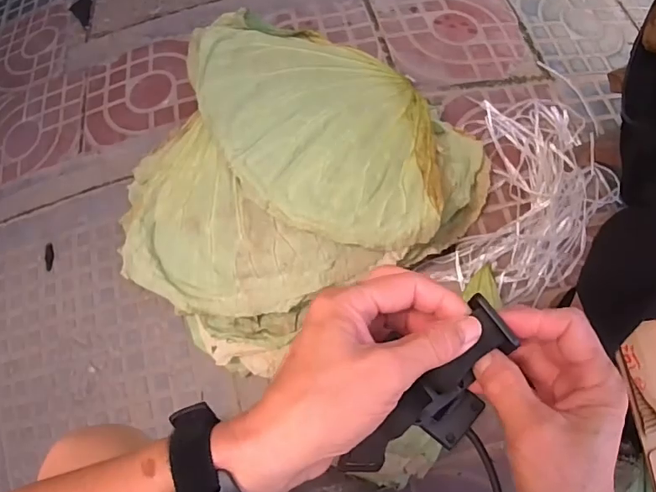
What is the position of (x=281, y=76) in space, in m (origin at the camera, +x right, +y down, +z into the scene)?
(-0.073, -0.253, 0.743)

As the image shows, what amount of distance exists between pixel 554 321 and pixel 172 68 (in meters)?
0.982

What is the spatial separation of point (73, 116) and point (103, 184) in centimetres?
21.5

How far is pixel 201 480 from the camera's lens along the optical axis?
0.665 ft

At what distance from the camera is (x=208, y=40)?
0.786 m

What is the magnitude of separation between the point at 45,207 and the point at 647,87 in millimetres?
1034

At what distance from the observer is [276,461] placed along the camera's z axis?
20.7 cm

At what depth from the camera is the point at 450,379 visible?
0.848 ft

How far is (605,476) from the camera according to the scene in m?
0.205

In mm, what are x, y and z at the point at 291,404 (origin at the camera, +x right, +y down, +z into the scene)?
(-16, 68, 214)

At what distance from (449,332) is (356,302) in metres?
0.047

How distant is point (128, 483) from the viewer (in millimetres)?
204

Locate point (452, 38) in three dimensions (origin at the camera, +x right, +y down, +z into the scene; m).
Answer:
(0.246, -0.437, 0.991)

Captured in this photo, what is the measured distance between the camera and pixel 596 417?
210mm

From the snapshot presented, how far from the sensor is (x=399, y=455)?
0.598m

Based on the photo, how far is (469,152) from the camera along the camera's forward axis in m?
0.816
